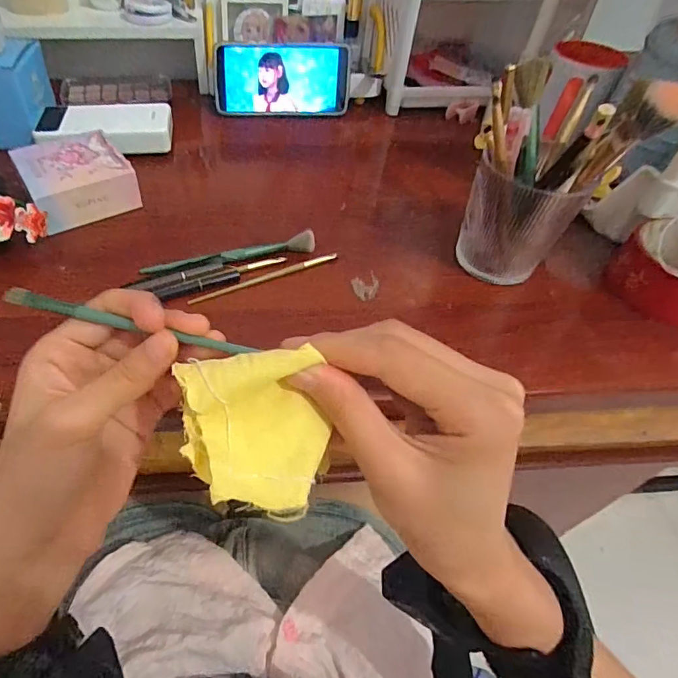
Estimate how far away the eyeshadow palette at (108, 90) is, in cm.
62.4
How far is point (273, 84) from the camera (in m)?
0.59
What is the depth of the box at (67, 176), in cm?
46.4
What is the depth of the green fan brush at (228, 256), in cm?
42.5
